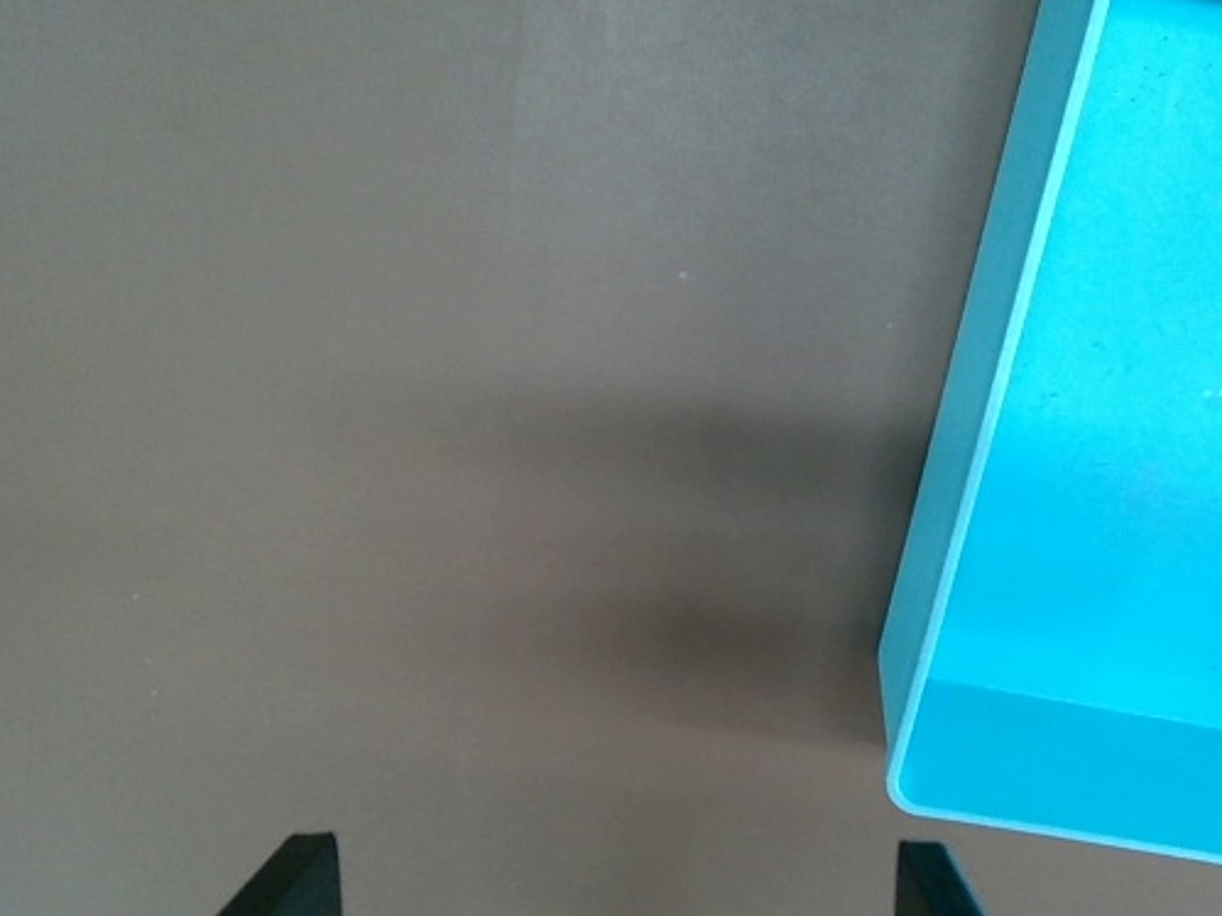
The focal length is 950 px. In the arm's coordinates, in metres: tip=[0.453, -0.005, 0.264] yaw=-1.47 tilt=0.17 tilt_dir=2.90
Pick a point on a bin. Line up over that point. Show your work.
Bin: pixel (1174, 420)
Going straight down, the gripper lands at: (691, 491)
Error right in the picture ≈ 0.206 m
Error up in the picture ≈ 0.031 m
Picture right, in the arm's axes = (cos(yaw), sin(yaw)) = (cos(-1.47), sin(-1.47)) = (0.101, -0.995)
Picture up, in the arm's axes = (-sin(yaw), cos(yaw)) = (0.995, 0.101)
Move = error right × picture right + error up × picture up = 0.206 × (0.101, -0.995) + 0.031 × (0.995, 0.101) = (0.052, -0.202) m
Target = tip + move = (0.453, -0.005) + (0.052, -0.202) = (0.505, -0.207) m
Length of the move = √(0.052² + (-0.202)²) = 0.209 m
Already lined up (within 0.02 m)? 0.209 ≥ 0.02, so no
